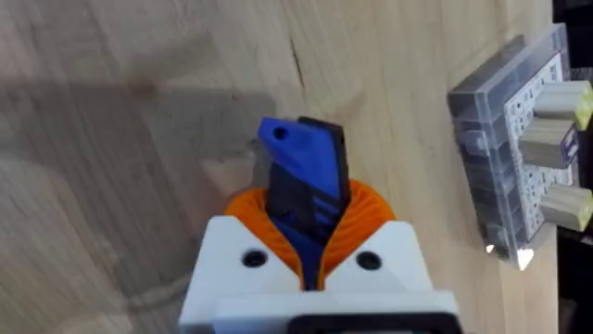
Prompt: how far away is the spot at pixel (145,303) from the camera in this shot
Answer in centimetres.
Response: ~17.2 cm

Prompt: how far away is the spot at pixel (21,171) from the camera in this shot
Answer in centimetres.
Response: ~13.5 cm

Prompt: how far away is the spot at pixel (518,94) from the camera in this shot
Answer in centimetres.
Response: ~26.6 cm

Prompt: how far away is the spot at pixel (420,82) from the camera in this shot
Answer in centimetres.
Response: ~25.5 cm

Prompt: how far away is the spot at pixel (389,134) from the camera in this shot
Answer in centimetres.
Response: ~24.7 cm

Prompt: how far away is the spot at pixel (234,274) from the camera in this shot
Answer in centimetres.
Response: ~12.6 cm

